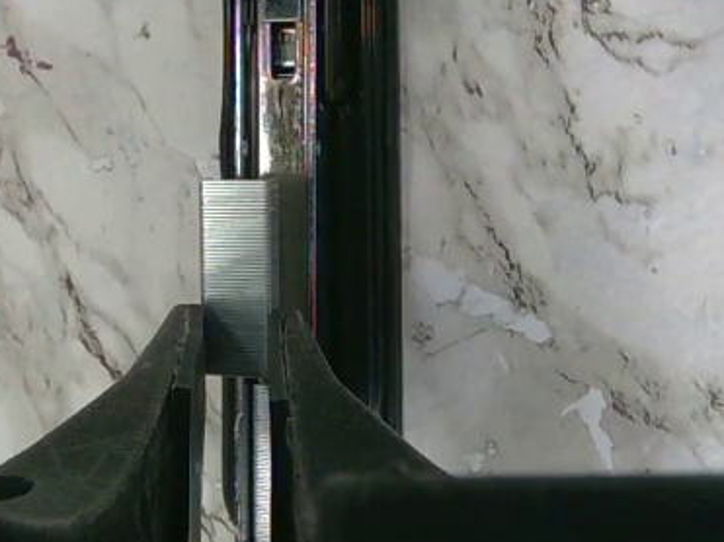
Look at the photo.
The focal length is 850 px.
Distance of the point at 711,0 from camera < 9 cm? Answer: no
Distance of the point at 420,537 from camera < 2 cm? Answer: no
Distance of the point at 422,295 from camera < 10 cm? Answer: no
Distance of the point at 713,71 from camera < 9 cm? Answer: no
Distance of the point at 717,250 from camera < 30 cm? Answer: yes
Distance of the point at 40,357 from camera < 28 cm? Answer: yes
